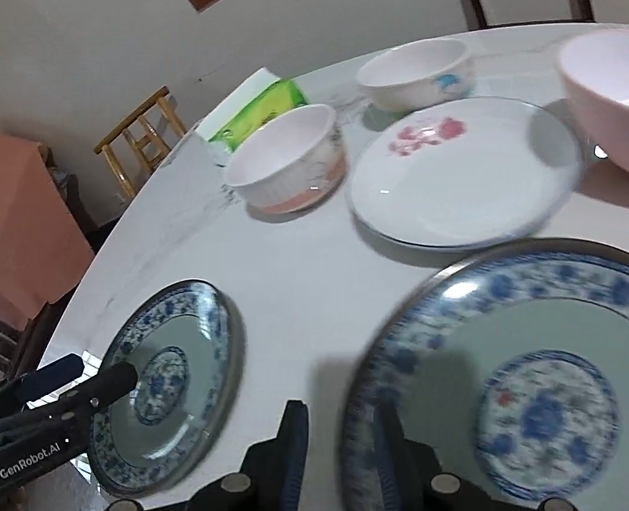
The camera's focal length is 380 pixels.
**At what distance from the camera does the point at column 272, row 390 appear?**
About 232 mm

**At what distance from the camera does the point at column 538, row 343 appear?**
About 158 mm

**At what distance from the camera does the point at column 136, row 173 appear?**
About 1747 mm

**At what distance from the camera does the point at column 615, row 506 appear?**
About 90 mm

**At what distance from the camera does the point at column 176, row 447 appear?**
About 230 mm

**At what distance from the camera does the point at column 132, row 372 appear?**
About 195 mm

